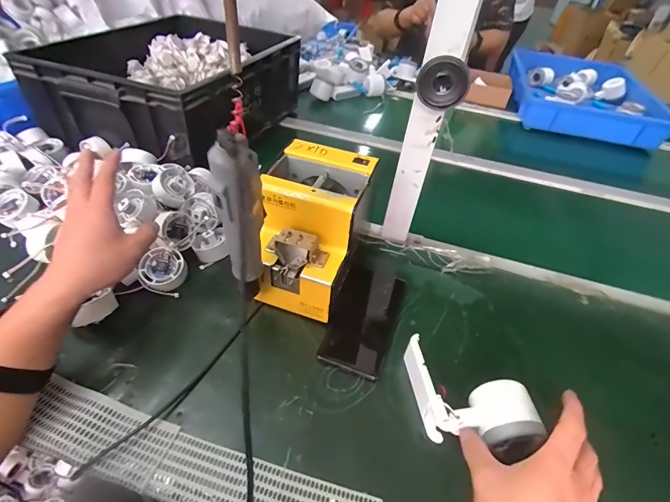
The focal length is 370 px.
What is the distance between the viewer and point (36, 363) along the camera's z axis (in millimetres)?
338

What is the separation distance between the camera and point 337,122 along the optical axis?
3.586 ft

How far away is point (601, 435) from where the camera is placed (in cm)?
39.8

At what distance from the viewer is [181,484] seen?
321mm

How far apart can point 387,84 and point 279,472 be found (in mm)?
1038

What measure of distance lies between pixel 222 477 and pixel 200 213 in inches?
13.14

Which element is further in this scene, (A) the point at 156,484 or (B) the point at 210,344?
(B) the point at 210,344

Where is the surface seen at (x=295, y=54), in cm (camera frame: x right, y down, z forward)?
(-9.3, -45.9, 85.6)

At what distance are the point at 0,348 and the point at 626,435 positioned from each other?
62.3cm

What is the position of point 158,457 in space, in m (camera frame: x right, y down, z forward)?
(-0.161, 0.189, 0.335)

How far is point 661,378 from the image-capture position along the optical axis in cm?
44.2

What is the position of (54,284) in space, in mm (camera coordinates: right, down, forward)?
(-256, 31, 334)

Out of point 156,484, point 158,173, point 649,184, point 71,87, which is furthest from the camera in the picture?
point 649,184

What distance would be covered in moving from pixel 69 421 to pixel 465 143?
192.1 cm

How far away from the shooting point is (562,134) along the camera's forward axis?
1002 mm

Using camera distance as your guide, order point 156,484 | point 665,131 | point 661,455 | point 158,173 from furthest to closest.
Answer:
point 665,131 > point 158,173 > point 661,455 > point 156,484

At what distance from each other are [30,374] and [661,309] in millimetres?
750

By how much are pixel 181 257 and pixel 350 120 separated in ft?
2.596

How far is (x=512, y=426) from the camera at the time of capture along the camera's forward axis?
0.338 m

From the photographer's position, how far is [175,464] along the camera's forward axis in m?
0.333

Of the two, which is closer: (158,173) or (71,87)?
(158,173)

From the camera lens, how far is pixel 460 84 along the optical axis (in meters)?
0.385

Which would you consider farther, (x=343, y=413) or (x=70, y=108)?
(x=70, y=108)
